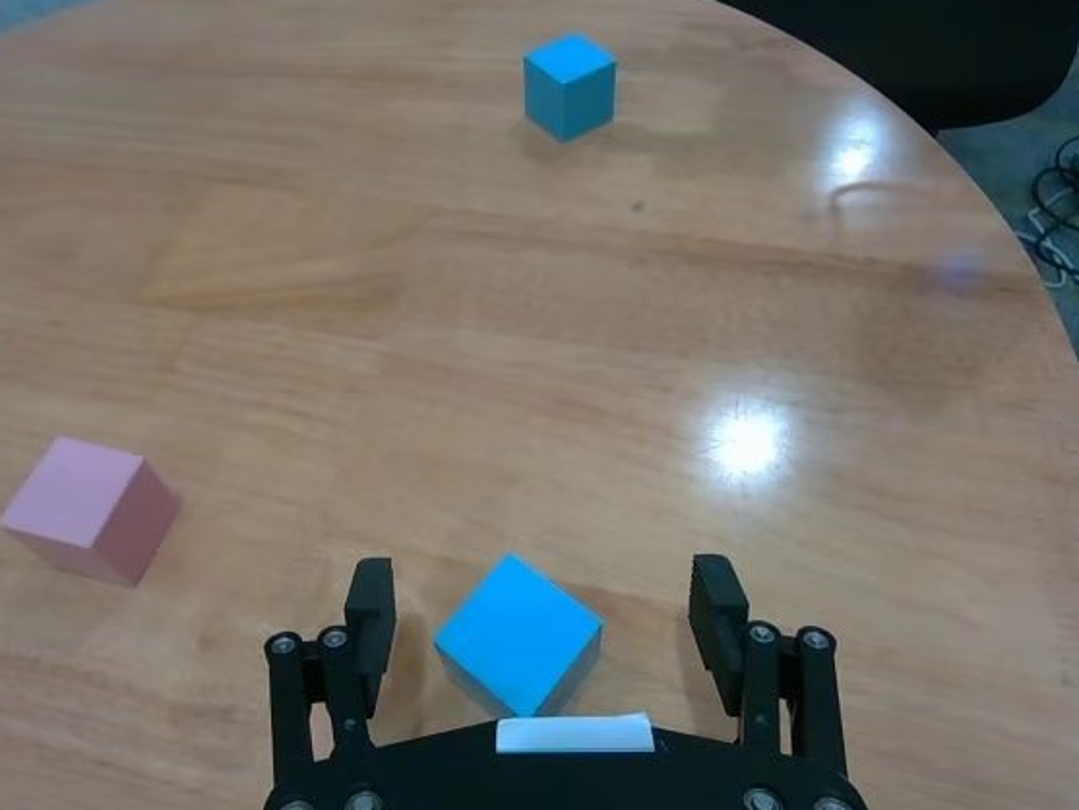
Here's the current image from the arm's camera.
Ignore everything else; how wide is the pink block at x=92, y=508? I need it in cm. 4.1cm.
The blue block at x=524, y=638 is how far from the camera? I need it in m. 0.182m.
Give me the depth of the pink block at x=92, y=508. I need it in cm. 21.1cm.
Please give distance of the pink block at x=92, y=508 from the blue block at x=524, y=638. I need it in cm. 12.6cm.
